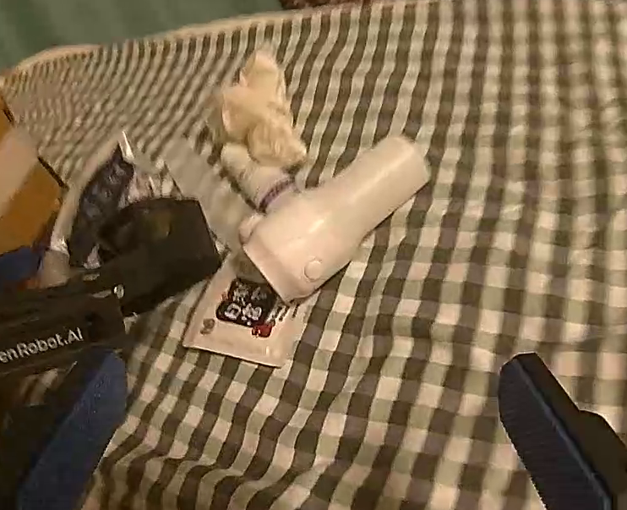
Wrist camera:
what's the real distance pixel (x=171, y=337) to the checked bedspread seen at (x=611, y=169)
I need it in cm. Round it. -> Straight line: 25 centimetres.
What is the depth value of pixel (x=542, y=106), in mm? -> I'd say 270 millimetres.
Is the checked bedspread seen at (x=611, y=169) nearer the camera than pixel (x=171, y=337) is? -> yes
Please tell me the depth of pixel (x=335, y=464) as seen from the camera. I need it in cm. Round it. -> It's about 20 centimetres away.
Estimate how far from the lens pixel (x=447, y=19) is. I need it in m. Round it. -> Somewhere near 0.34 metres.
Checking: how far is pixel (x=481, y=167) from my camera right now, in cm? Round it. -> Maybe 26 centimetres.
